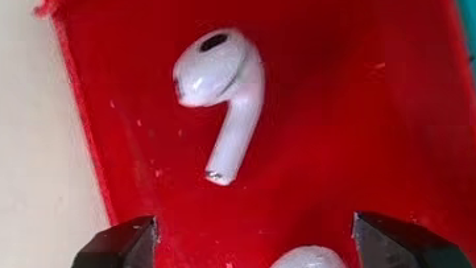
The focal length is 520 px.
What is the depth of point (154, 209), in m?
0.13
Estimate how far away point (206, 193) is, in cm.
12.9
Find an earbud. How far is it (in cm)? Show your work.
Pixel: (220, 69)
Edge pixels: (204, 37), (245, 150)
Apparent size = sqrt((245 - 204)**2 + (150 - 37)**2) = 120 px
Real size ~ 2.7 cm
Distance = focal length * real size / apparent size = 520 * 2.7 / 120 = 11.7 cm
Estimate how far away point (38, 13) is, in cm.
12.5
